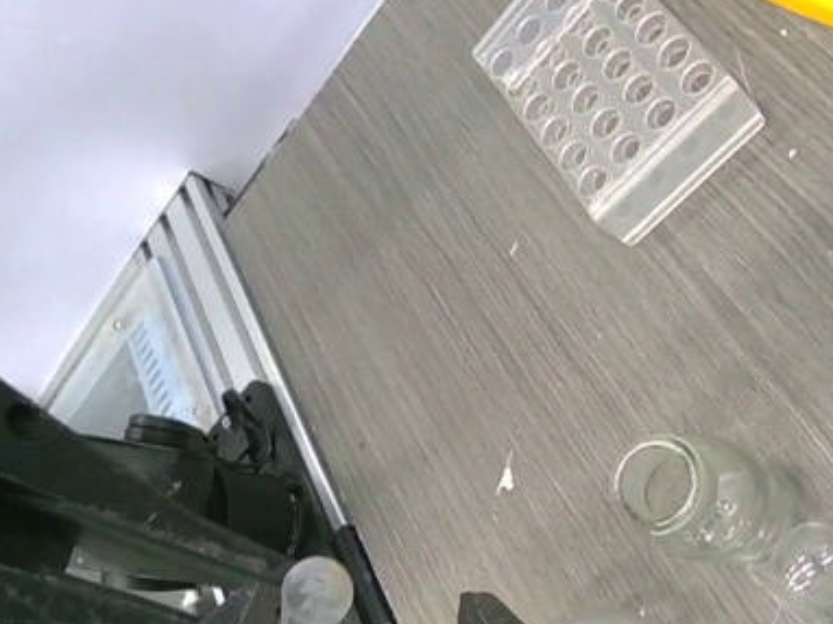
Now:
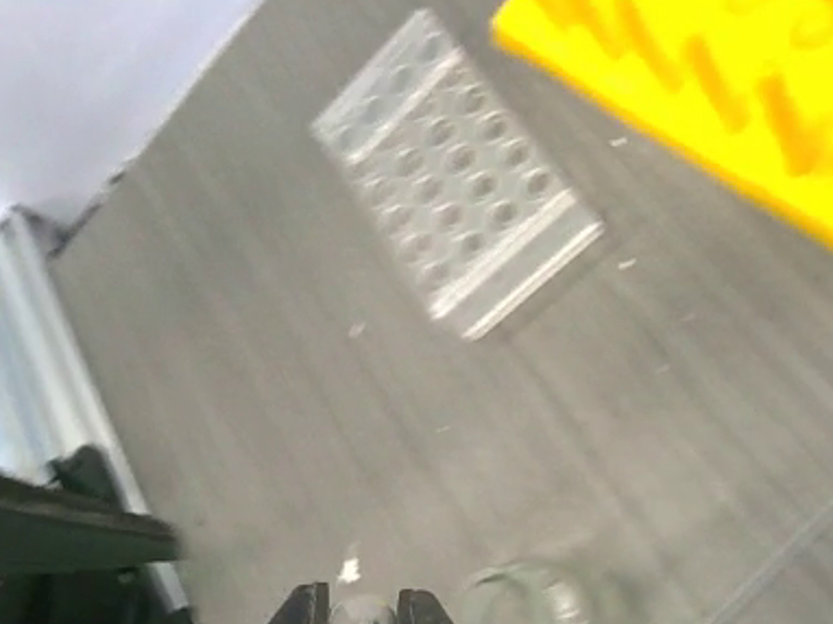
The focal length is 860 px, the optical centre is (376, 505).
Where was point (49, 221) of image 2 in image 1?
[221, 186]
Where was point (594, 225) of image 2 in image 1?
[757, 116]
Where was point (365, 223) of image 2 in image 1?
[523, 141]
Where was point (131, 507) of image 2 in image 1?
[299, 435]
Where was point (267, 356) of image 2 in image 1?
[426, 282]
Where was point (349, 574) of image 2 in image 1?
[508, 482]
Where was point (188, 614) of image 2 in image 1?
[352, 530]
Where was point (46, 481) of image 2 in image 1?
[217, 419]
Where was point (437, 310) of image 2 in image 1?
[594, 213]
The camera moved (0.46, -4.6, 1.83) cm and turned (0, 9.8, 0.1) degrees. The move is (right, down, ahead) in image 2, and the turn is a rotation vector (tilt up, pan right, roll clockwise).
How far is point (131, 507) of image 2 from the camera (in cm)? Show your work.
Same point in image 1: (299, 435)
Lens distortion: small
Corrected for the turn = (299, 435) rotated by (0, -9.8, -0.1) degrees = (147, 433)
Disparity in y = 433 − 507 = -74 px
Pixels from centre = 433 − 505 = -72 px
Depth = (focal length × move down − pixels from centre × move ahead) ÷ disparity = (860 × (-4.6) − (-72) × 1.83) ÷ (-74) = (-3956 − (-131.76)) ÷ (-74) = -3824.24 ÷ (-74) = 51.7 cm
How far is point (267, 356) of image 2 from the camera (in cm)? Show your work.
Same point in image 1: (426, 282)
Lens distortion: small
Corrected for the turn = (426, 282) rotated by (0, -9.8, -0.1) degrees = (278, 281)
Disparity in y = 281 − 356 = -75 px
Pixels from centre = 281 − 505 = -224 px
Depth = (focal length × move down − pixels from centre × move ahead) ÷ disparity = (860 × (-4.6) − (-224) × 1.83) ÷ (-75) = (-3956 − (-409.92)) ÷ (-75) = -3546.08 ÷ (-75) = 47.3 cm
